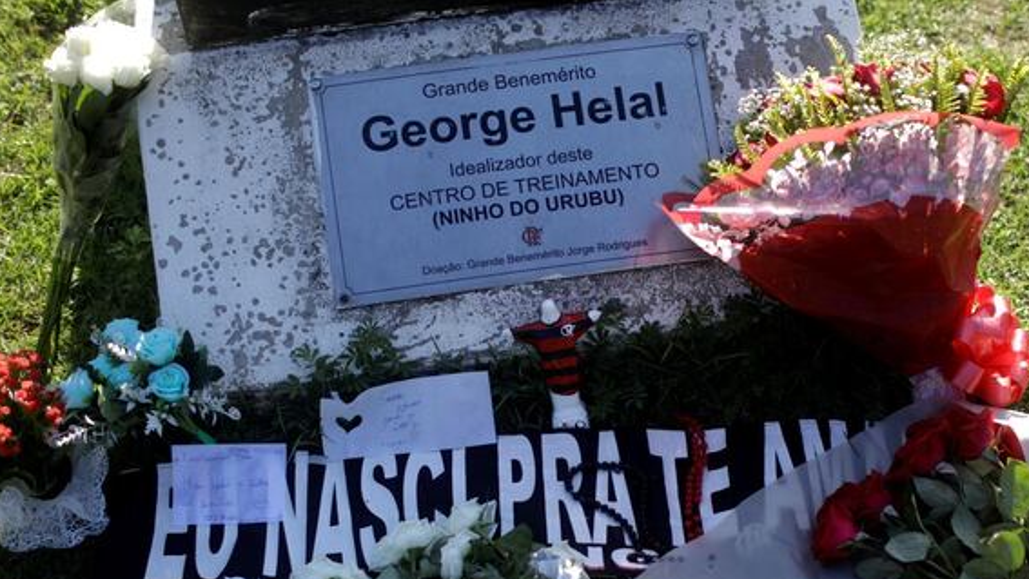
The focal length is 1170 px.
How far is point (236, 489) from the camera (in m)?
2.934
